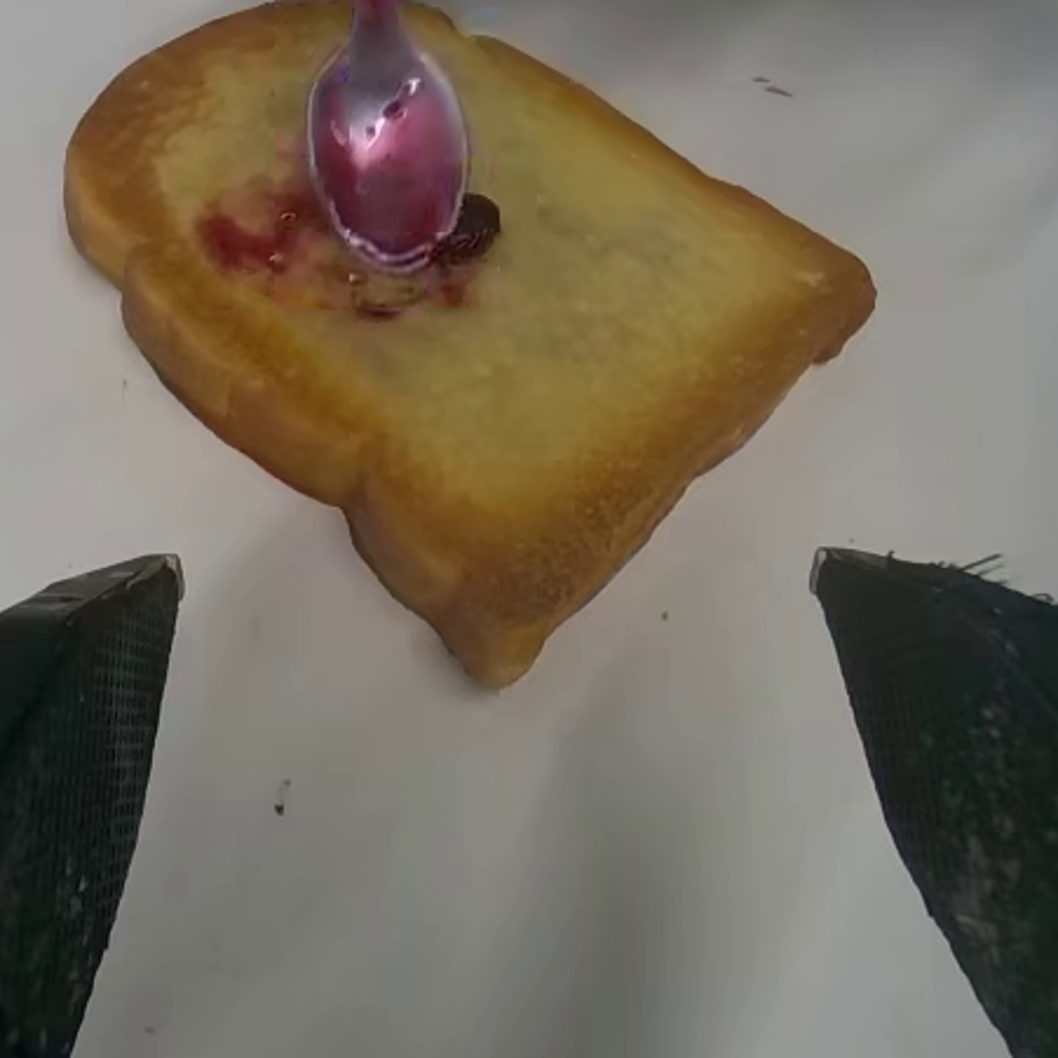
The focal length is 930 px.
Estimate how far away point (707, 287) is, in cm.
16.5
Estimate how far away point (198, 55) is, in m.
0.18
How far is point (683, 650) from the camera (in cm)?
15.2
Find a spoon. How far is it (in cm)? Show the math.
Position in the image: (385, 125)
Edges: (310, 102), (458, 102)
Size in pixels = 458 - 310 = 148 px
True size: about 2.4 cm
Distance from the camera = focal length * true size / size in pixels = 930 * 2.4 / 148 = 15.1 cm
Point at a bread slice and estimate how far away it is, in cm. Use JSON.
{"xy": [510, 430], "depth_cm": 14.1}
